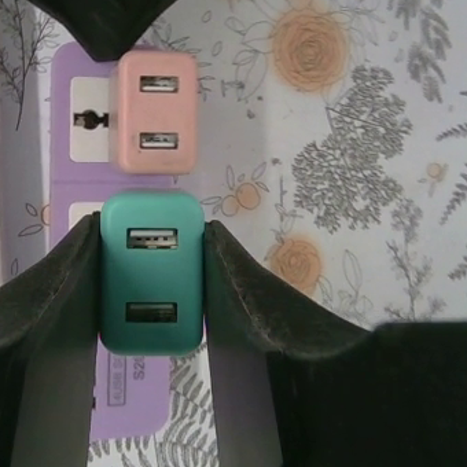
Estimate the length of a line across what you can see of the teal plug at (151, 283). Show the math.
Physical size ≈ 4.0 cm
Endpoints: (151, 191), (151, 355)
Apparent size = 355 - 191 = 164 px
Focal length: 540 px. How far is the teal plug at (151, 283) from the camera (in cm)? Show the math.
Depth = focal length · physical size / apparent size = 540 · 4.0 / 164 = 13.2 cm
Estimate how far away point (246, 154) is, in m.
0.259
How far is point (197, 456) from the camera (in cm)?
25.3
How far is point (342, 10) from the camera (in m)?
0.269
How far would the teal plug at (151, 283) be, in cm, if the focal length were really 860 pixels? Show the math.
Depth = focal length · physical size / apparent size = 860 · 4.0 / 164 = 21.0 cm
